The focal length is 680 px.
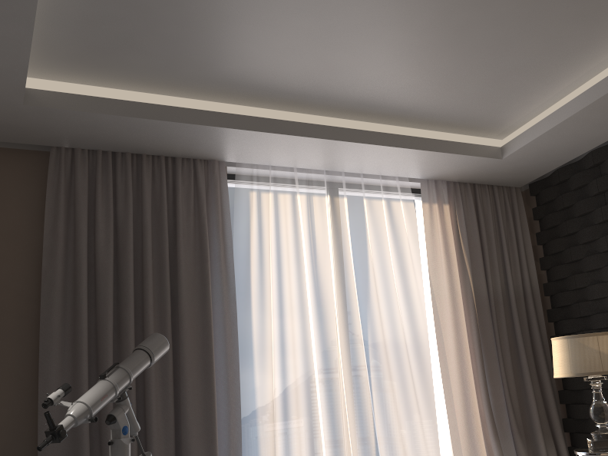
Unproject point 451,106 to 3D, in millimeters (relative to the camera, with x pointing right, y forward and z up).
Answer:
(904, 4072, 750)

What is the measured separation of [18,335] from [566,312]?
3559 mm

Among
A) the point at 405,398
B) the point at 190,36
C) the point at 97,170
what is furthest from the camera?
the point at 405,398

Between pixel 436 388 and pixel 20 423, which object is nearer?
pixel 20 423

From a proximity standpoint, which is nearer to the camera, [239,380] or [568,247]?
[239,380]

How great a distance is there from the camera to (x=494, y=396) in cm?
469

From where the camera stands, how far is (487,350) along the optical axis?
15.7 ft

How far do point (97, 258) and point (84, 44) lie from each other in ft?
3.97

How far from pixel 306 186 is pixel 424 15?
5.91 ft

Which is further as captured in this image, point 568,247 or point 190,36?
point 568,247

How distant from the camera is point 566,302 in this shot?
15.5ft

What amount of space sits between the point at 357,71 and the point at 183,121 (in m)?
0.97

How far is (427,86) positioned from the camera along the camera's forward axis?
12.4 ft

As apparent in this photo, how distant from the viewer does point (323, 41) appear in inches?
127

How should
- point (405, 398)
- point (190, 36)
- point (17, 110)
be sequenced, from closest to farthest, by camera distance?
point (190, 36) < point (17, 110) < point (405, 398)

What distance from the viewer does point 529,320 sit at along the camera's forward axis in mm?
5026

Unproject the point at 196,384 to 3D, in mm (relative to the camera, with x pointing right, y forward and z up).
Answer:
(-590, 3860, -868)

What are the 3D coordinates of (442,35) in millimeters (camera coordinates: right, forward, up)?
(672, 3208, 935)

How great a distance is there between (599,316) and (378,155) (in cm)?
185

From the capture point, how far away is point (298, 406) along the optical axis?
4.19 metres

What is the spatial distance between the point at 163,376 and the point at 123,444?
740mm

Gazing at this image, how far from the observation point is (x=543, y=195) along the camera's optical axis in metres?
5.01

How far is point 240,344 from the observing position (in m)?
4.14
